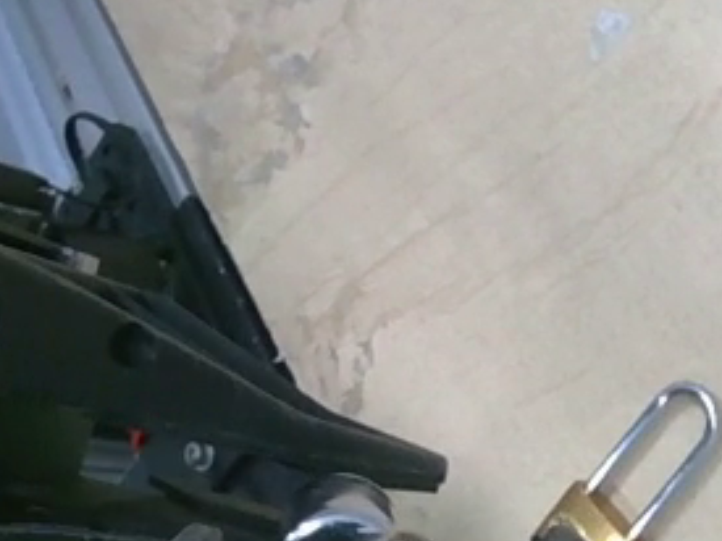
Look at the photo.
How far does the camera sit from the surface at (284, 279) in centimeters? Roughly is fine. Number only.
48
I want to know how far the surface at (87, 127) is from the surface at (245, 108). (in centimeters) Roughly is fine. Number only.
12
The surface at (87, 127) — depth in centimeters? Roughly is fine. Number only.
61
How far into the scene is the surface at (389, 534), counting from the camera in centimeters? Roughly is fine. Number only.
17
